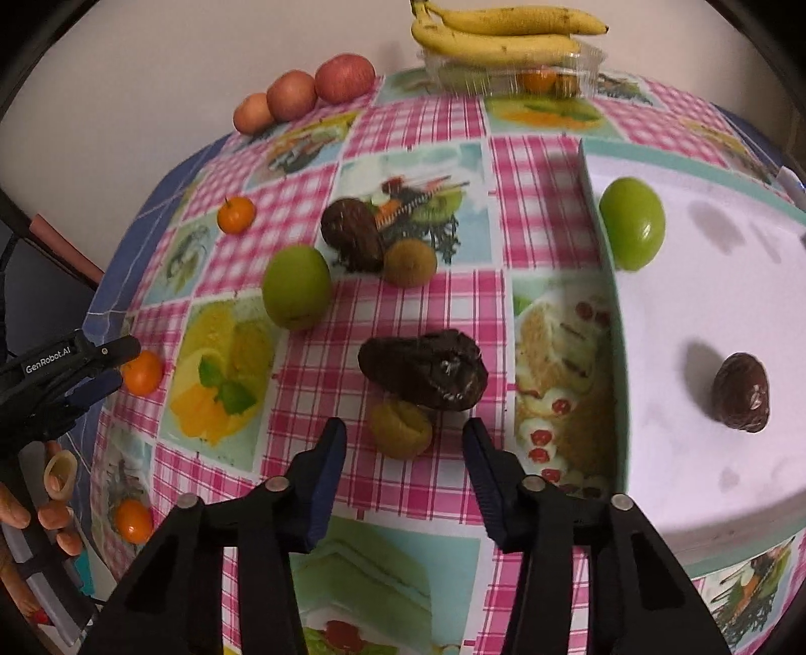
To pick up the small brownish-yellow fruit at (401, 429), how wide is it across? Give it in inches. 0.9
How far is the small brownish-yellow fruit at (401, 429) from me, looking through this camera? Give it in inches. 4.6
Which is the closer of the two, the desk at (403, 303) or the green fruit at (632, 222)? green fruit
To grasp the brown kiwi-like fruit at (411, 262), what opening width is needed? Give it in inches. 1.0
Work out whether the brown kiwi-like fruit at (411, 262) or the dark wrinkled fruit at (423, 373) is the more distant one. brown kiwi-like fruit
